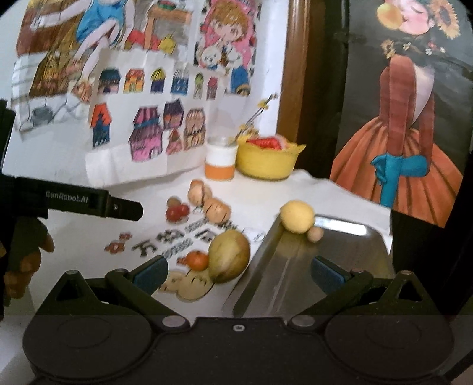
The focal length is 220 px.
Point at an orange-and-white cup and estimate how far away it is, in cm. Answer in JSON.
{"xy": [220, 157], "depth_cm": 53.9}
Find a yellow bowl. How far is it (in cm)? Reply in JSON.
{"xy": [255, 162], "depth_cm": 57.4}
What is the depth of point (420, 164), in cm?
64.3
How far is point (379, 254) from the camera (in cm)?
30.7
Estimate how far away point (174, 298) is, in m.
0.221
